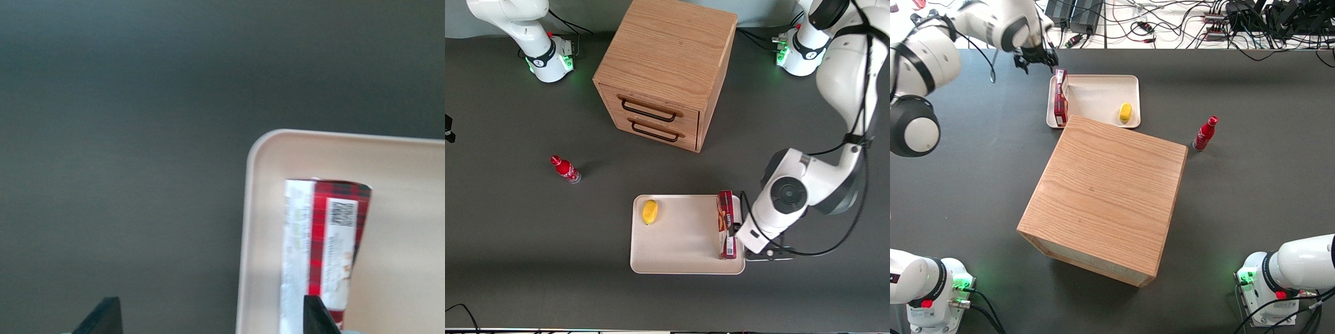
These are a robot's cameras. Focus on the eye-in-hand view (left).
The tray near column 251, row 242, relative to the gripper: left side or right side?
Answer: right
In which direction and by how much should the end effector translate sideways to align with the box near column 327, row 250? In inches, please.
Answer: 3.2 in to the right
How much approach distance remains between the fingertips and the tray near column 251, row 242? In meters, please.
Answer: roughly 0.146 m
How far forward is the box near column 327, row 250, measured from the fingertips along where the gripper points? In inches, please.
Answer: roughly 2.4 in
